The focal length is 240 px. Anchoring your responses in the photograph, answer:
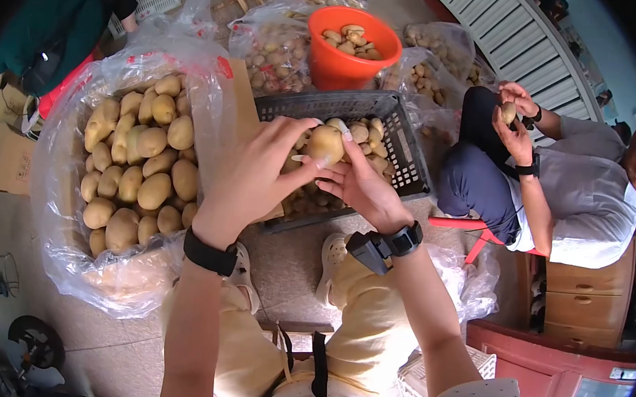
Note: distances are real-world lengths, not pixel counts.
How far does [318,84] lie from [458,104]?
2.754 ft

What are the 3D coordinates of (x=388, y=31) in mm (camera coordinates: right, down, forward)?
(286, -682, 751)

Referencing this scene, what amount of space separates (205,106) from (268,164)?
0.222 m

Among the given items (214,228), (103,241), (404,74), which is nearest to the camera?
(214,228)

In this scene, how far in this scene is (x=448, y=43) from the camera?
1082 millimetres

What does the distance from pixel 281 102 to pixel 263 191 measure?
1.529ft

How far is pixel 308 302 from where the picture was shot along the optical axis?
756mm

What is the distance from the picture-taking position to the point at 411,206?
91.6cm

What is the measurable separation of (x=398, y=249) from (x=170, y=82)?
0.502m

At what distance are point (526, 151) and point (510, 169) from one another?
0.799ft

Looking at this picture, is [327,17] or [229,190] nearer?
[229,190]

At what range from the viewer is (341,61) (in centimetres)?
66.2

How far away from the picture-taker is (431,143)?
1.025 metres

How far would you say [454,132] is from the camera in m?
0.938

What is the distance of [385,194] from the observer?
0.905 feet

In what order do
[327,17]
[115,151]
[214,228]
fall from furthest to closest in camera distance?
[327,17] → [115,151] → [214,228]

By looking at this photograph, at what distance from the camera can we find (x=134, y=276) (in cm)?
29.7

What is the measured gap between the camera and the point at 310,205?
0.772 m

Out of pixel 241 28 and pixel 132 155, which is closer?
pixel 132 155

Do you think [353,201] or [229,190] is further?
[353,201]

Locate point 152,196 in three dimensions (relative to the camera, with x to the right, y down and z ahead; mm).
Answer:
(-262, -9, 310)

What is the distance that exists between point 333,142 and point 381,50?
79.8cm

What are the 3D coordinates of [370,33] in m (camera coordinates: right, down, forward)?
(0.221, -0.696, 0.800)
